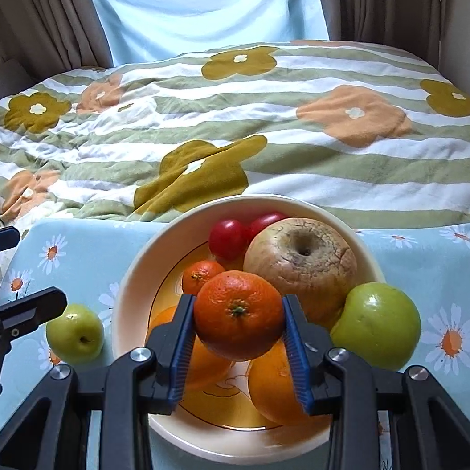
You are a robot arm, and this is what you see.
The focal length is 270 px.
[request] If they were exactly equal in size, which would fill more of the frame: the wrinkled yellowish apple or the mandarin at (240,315)?
[reply] the mandarin
[request] Suppose both were swapped for identical balls at the same spots. Which ball would appear tinier, the mandarin at (240,315) or the wrinkled yellowish apple?
[reply] the wrinkled yellowish apple
